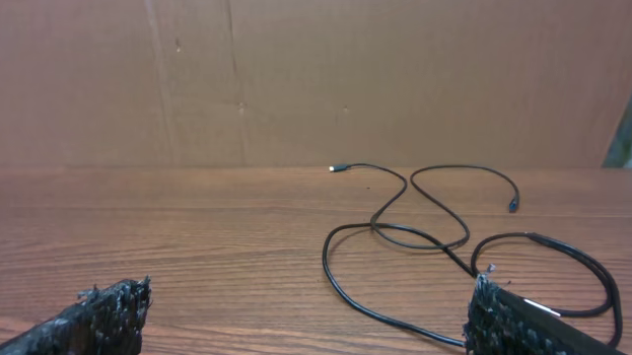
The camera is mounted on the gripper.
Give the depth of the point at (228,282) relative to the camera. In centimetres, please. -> about 36.0 cm
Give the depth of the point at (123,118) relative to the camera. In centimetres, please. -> about 62.6 cm
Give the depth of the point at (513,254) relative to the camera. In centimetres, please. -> about 39.2 cm
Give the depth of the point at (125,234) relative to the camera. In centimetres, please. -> about 44.6 cm
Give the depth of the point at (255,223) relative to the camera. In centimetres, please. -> about 46.5 cm
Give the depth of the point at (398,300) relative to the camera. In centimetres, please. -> about 33.1 cm
